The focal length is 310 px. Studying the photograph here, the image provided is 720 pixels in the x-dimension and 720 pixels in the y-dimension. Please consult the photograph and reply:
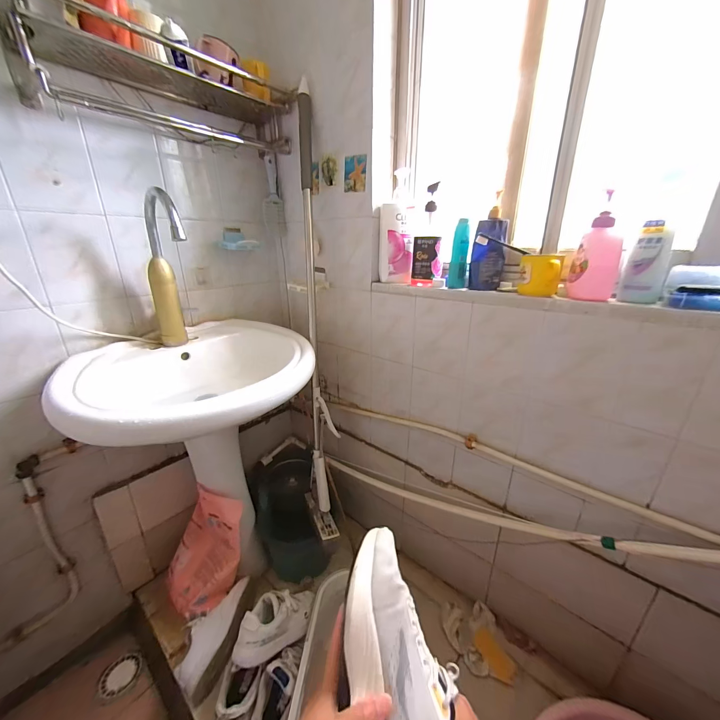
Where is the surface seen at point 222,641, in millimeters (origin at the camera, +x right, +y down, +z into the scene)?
(-361, 741, 807)

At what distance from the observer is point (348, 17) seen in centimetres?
71.8

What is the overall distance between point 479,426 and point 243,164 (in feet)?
3.35

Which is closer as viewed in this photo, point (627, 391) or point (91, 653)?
point (627, 391)

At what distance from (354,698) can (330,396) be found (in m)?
0.87

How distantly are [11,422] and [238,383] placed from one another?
47.4 centimetres

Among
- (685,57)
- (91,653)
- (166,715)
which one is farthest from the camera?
(91,653)

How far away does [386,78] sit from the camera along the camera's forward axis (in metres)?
0.75

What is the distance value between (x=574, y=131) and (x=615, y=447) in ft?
2.08

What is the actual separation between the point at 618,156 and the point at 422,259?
0.41 m

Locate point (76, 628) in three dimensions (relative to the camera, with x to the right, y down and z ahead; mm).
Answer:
(-811, 767, 878)

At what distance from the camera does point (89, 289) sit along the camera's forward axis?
751mm

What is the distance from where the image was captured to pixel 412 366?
88.0 cm

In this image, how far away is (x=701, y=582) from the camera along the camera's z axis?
0.59 m

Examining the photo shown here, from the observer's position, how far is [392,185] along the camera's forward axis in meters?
0.84

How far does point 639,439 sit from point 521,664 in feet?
2.38

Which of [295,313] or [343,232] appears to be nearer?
[343,232]

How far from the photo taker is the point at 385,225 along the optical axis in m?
0.83

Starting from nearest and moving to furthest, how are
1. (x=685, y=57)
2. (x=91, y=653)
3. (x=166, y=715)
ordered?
(x=685, y=57), (x=166, y=715), (x=91, y=653)

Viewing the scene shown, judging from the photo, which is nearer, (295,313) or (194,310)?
(194,310)

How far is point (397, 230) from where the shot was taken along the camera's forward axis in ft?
2.71

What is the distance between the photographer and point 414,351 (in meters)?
0.86

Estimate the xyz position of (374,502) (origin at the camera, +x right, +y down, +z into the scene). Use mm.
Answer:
(52, 527, 1138)
